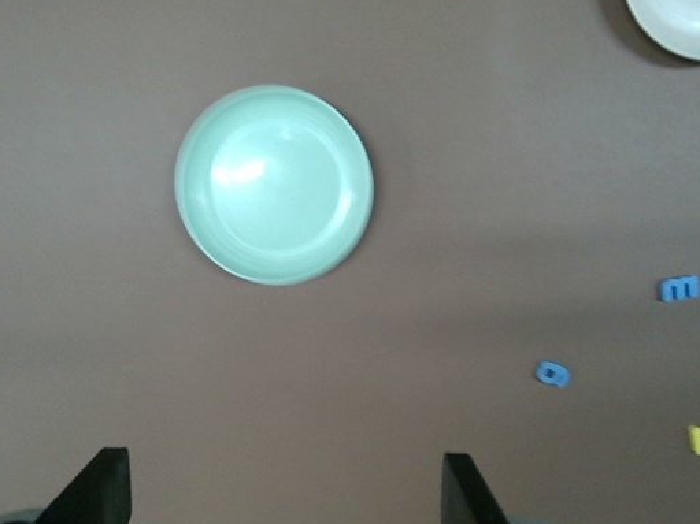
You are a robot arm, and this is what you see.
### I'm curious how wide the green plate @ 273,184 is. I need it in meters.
About 0.206 meters across.

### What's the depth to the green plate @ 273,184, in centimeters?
Around 56.6 centimeters.

